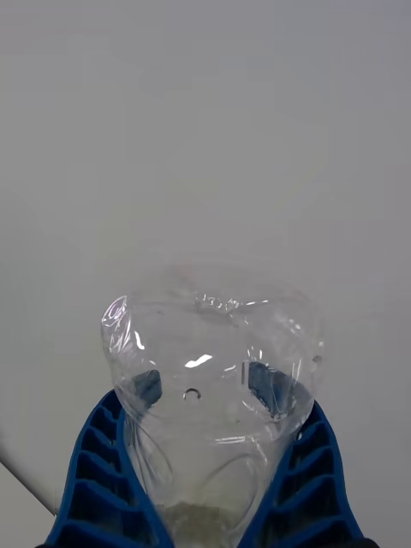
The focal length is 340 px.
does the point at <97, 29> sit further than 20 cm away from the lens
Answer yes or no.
Yes
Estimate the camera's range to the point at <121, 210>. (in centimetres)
I'd estimate 31.5 cm.
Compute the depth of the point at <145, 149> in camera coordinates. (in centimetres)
29.1 cm or so.
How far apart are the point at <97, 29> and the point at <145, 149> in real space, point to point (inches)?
4.5 in
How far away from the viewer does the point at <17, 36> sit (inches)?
Approximately 12.5 in.
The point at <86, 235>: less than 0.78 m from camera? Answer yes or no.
Yes
